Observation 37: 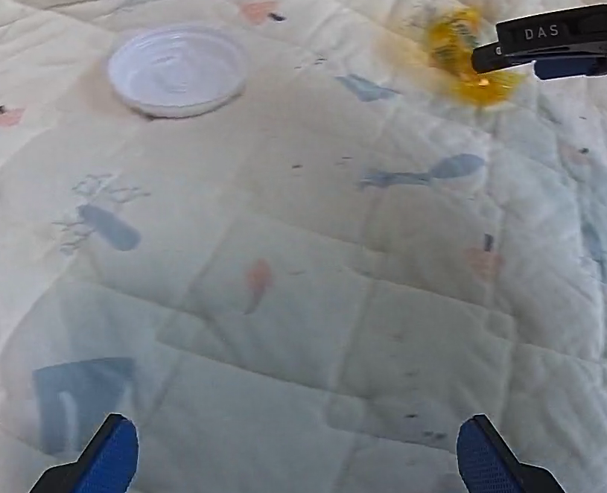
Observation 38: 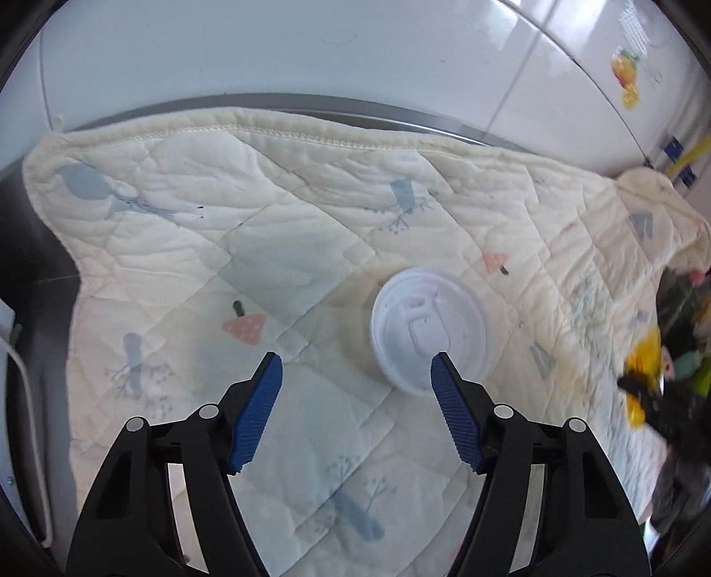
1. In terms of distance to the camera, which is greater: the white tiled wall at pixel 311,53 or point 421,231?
point 421,231
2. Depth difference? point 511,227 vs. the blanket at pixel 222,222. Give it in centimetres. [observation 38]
6.6 centimetres
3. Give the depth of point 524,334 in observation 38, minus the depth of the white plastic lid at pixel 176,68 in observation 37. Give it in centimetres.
-8.2 centimetres
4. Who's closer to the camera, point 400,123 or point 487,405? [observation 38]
point 487,405
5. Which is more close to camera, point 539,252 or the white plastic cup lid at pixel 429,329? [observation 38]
the white plastic cup lid at pixel 429,329
